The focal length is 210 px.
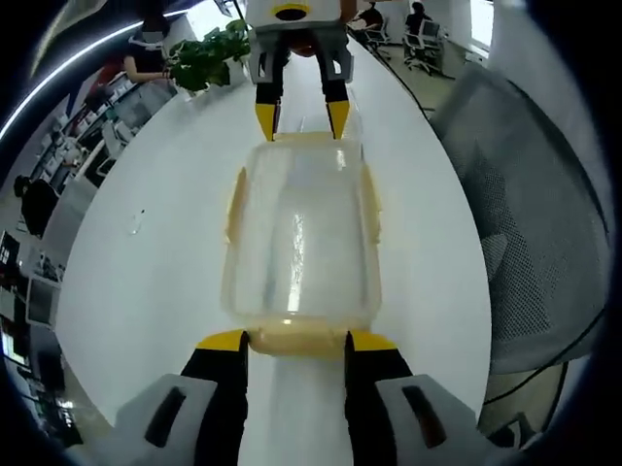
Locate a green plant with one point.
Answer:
[204,53]

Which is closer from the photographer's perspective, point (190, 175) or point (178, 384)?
point (178, 384)

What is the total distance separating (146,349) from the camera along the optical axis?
20.3 centimetres

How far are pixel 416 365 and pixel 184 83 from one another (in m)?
0.841

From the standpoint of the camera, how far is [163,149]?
1.569ft

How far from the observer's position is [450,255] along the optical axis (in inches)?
7.52

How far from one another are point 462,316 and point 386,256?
0.113 metres

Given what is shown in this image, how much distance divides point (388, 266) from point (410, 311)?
0.054 meters

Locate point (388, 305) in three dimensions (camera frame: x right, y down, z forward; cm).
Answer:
(8.2, 6.9, 18.5)

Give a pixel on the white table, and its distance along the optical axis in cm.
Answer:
(136, 282), 26.5 cm

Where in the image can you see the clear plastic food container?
(299, 233)

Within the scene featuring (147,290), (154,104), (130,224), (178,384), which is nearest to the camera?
(178,384)

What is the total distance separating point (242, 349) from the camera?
0.087 m

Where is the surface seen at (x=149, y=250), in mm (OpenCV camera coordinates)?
(-277, 27, 289)

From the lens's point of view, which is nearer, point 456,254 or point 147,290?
point 456,254

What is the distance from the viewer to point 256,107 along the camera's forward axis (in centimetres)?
17.4

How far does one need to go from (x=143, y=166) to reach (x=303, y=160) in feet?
2.010

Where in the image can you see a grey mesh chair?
[530,194]

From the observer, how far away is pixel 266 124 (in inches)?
7.27

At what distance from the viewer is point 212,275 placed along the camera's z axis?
240 millimetres

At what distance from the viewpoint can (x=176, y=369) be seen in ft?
0.610
